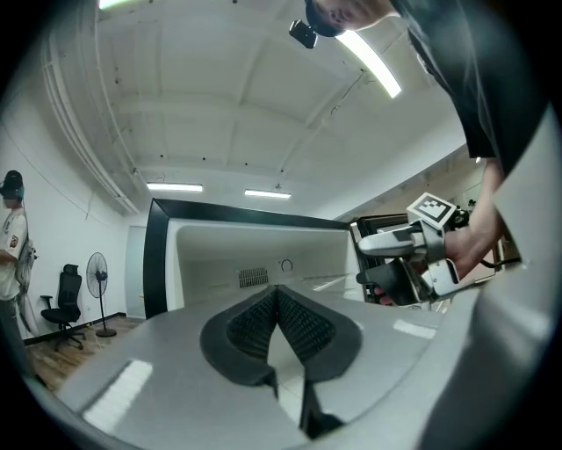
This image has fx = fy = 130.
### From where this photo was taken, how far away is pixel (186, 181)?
approx. 3.27 m

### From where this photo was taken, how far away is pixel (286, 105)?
approx. 2.06 m

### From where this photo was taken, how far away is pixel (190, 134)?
approx. 2.17 m

